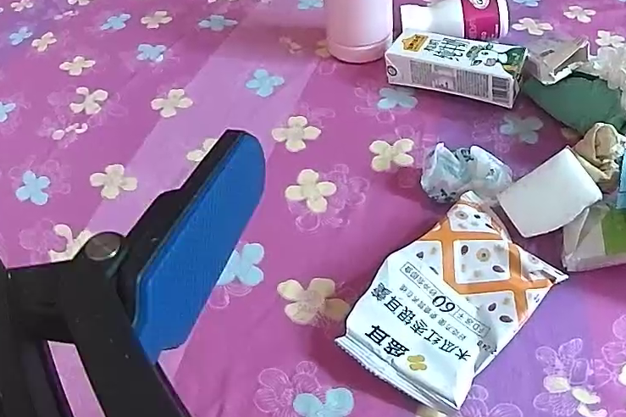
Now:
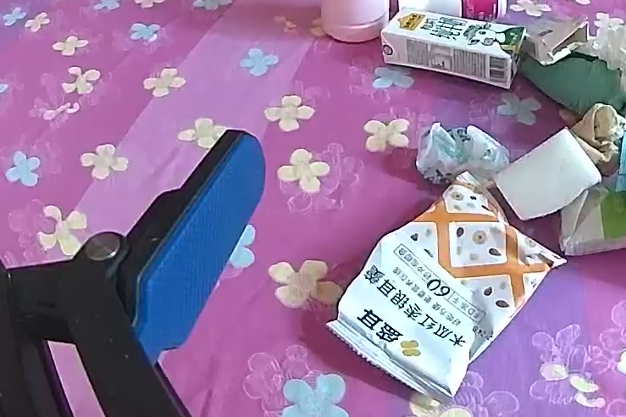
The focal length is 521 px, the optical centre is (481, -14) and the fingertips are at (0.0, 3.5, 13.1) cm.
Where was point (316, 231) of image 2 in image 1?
[323, 250]
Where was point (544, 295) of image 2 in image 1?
[547, 310]
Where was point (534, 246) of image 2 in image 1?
[536, 262]
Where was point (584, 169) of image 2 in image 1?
[585, 187]
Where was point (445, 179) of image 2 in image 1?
[450, 198]
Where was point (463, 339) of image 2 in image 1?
[468, 353]
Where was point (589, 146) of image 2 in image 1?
[590, 164]
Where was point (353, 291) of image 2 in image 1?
[361, 308]
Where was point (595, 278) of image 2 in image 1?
[596, 293]
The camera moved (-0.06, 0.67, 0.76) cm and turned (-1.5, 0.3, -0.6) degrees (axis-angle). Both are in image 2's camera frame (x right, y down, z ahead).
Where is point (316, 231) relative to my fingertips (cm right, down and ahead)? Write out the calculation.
Same point in image 1: (323, 250)
Lens distortion: too large to triangulate
Depth by eye ≈ 29.5 cm
Right of the camera ≈ -10.5 cm
Down from the camera ≈ 15.7 cm
Offset = (right, down, depth) - fingertips = (-10.5, 15.7, 29.5) - (0.0, 3.5, 13.1) = (-10.5, 12.2, 16.4) cm
Would closing now pinch that exact spot? no
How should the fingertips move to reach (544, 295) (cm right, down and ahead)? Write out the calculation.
Same point in image 1: (547, 310)
Lens distortion: too large to triangulate
Depth by eye ≈ 26.9 cm
Right of the camera ≈ 3.7 cm
Down from the camera ≈ 18.3 cm
Offset = (right, down, depth) - fingertips = (3.7, 18.3, 26.9) - (0.0, 3.5, 13.1) = (3.7, 14.8, 13.8) cm
Would closing now pinch that exact spot? no
